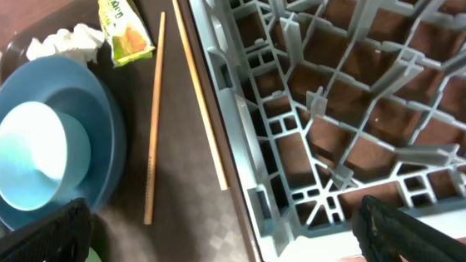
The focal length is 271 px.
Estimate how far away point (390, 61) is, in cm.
23.0
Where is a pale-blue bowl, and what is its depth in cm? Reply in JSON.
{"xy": [34, 151], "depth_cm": 33.6}
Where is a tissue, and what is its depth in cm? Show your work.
Pixel: (64, 43)
Edge pixels: (31, 39), (100, 46)
Size in the image = √((100 - 31)² + (46 - 39)²) = 69 px
Physical size ≈ 8.9 cm
Distance = focal length · physical size / size in the image = 271 · 8.9 / 69 = 35.0 cm
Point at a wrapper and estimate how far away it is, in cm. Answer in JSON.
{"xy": [122, 23], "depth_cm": 30.7}
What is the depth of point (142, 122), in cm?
30.5
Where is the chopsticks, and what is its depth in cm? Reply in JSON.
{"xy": [156, 123], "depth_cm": 29.8}
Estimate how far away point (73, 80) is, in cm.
32.2
